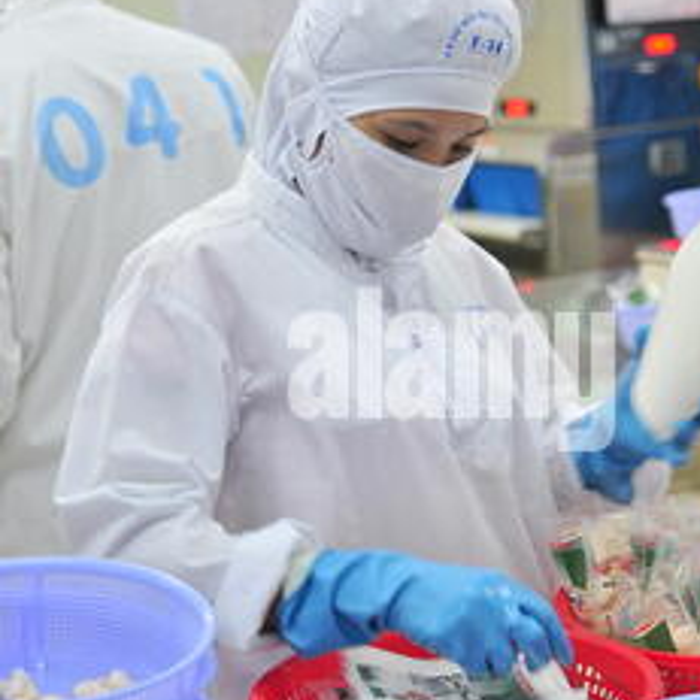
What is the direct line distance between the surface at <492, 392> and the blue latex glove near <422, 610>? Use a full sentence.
The distance from the surface at <492, 392> to the blue latex glove near <422, 610> is 0.38 metres.

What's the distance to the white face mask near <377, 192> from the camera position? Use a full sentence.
In this image, the depth of the white face mask near <377, 192> is roughly 2.05 metres.

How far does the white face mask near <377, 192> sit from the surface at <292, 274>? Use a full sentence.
The vector from the surface at <292, 274> to the white face mask near <377, 192> has a length of 0.10 metres.

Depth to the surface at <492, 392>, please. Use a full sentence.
The range from the camera to the surface at <492, 392> is 2.17 metres.

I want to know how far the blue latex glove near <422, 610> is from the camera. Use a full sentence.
Seen from the camera, the blue latex glove near <422, 610> lies at a depth of 1.83 metres.

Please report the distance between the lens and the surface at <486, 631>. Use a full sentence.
Looking through the camera, the surface at <486, 631> is about 1.82 metres away.

